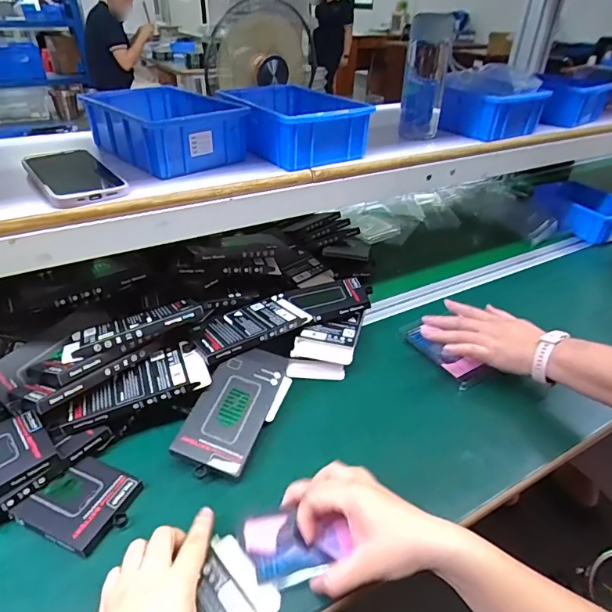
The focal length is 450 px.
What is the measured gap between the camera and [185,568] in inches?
14.11

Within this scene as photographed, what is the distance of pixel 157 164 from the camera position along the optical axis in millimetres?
504

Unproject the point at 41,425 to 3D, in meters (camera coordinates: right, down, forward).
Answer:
(-0.270, 0.122, 0.464)

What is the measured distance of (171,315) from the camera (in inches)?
20.48

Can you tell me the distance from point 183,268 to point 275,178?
18.5cm

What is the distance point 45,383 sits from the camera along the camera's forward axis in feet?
1.552

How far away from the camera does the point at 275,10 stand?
149.9cm

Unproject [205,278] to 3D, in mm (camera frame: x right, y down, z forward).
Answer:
(-137, -38, 621)

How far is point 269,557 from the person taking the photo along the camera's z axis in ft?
1.301

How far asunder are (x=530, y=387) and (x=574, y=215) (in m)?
0.566

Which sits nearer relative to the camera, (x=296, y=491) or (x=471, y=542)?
(x=471, y=542)

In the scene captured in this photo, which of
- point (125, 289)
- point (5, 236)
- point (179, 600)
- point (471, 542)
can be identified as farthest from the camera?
point (125, 289)

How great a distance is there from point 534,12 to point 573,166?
52.2 cm

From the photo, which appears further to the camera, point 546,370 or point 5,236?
point 546,370

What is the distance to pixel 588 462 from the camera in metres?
0.777

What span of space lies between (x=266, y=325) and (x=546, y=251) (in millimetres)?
590

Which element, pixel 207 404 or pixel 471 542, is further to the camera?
pixel 207 404

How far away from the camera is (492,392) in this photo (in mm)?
570

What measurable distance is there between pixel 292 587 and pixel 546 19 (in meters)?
1.280

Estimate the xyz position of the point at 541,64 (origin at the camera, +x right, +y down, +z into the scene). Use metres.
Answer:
(0.575, -0.591, 1.111)

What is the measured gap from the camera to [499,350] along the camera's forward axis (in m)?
0.566

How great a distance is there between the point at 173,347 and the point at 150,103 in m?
0.356

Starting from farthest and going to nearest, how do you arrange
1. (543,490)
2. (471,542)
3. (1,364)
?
(543,490) > (1,364) > (471,542)
